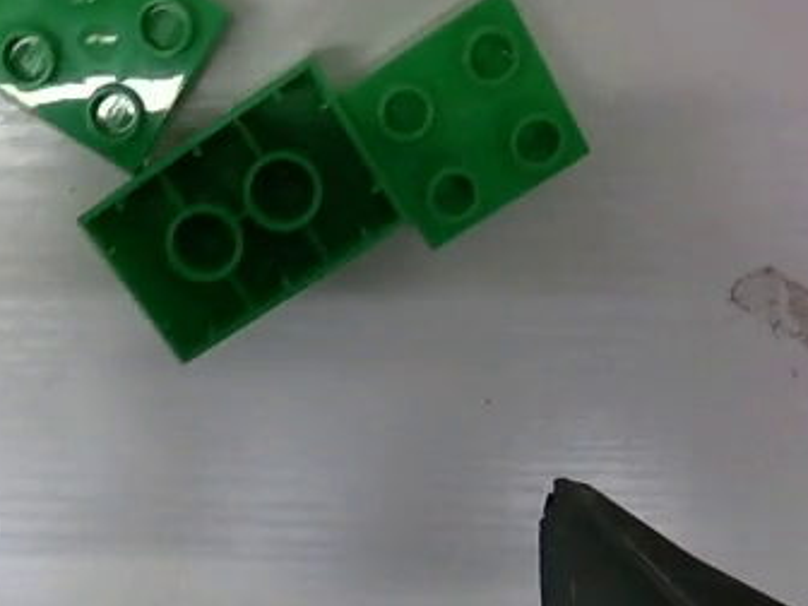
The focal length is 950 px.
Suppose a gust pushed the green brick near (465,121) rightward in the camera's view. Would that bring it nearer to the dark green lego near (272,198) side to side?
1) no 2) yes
1)
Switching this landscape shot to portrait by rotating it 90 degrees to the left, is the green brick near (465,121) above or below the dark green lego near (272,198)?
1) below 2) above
2)
